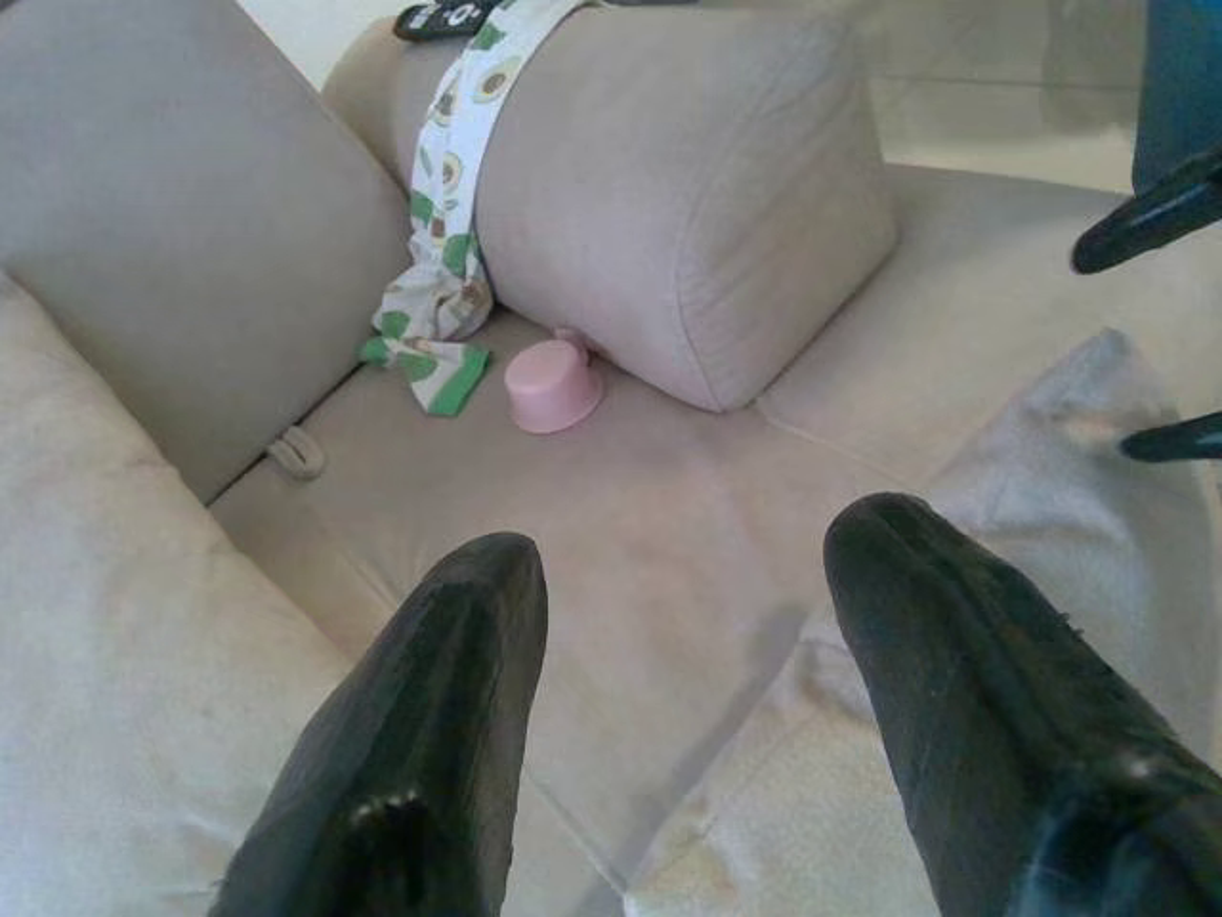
### Check whether the width of the pink cup at pixel (554, 386) is under 100 millimetres. (yes/no)
Yes.

### what depth is the pink cup at pixel (554, 386) at
Answer in millimetres.
603

